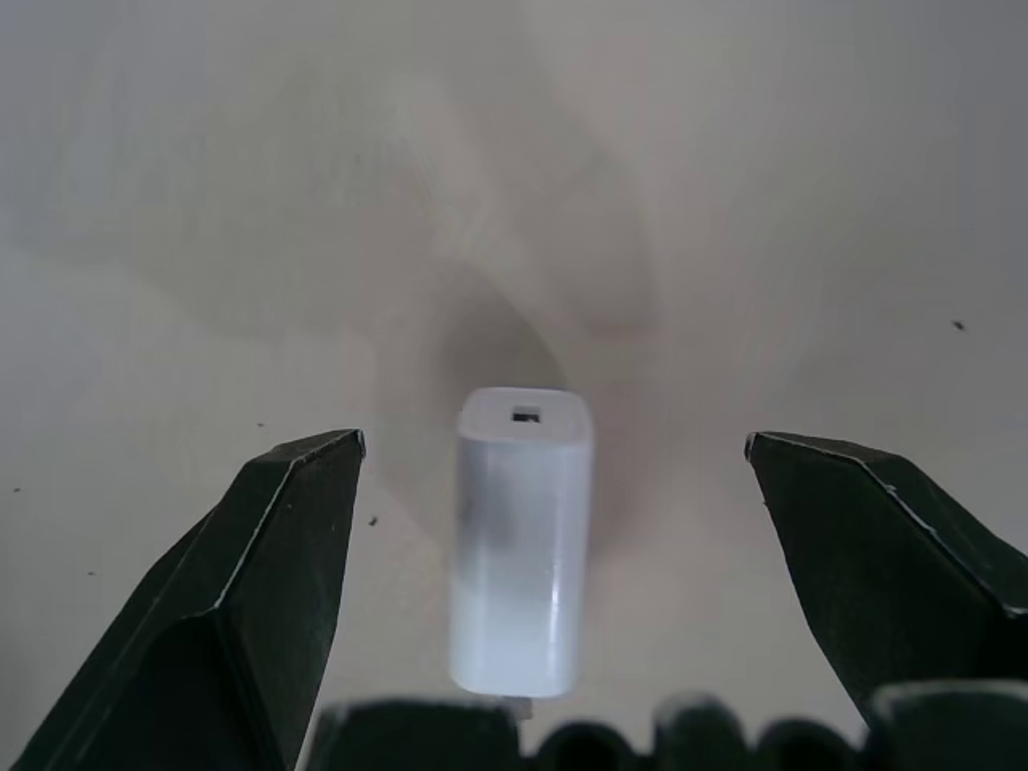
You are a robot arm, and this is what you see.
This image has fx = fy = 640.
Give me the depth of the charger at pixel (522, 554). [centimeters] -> 10.3 centimeters
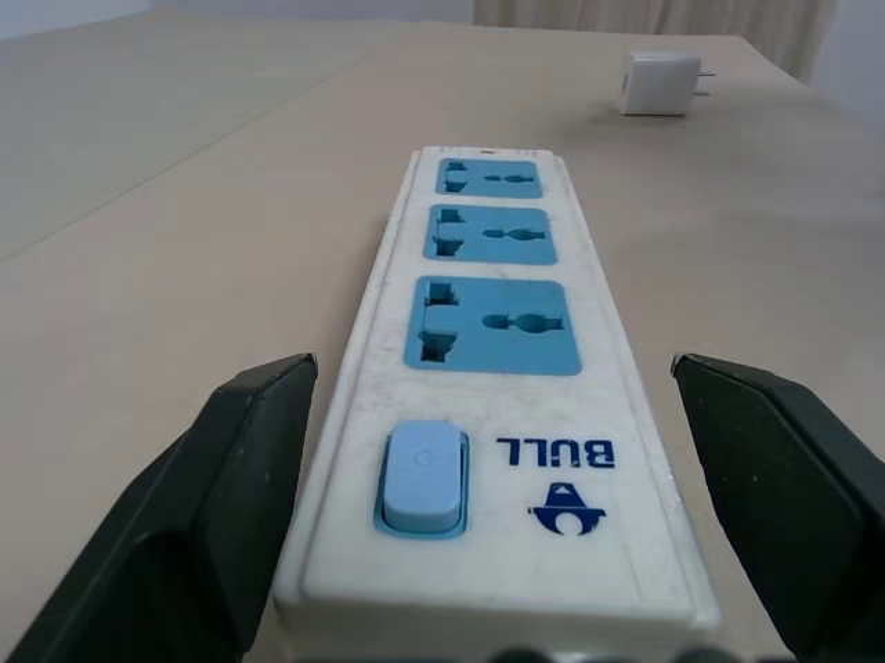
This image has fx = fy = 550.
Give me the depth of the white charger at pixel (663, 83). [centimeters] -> 34.2 centimeters
